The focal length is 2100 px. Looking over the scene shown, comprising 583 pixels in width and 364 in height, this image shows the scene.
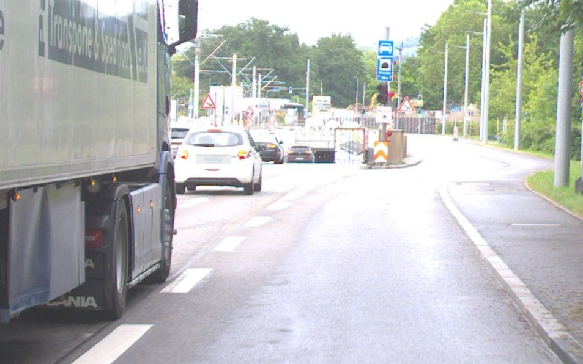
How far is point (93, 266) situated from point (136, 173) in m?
0.95

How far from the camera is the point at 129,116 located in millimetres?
15315

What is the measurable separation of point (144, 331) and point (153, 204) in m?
2.12

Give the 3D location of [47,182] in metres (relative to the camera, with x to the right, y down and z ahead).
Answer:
(-1.33, 0.00, 11.47)

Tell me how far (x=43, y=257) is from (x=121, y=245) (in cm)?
362

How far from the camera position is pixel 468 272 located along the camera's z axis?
70.4 feet

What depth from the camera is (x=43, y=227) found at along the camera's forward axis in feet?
39.3

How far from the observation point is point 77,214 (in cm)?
1328

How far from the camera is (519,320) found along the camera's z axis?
16696 mm

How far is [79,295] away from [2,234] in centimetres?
252

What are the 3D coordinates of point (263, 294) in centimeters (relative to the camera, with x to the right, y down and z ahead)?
(-24, 99, 1853)

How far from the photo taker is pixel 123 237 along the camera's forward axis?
51.2 feet

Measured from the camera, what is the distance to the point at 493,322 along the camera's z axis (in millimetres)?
16352

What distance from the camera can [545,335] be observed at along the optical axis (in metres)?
15.4

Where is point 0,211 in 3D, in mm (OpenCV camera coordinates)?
(-1436, 143, 10440)

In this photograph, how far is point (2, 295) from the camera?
10.9 meters
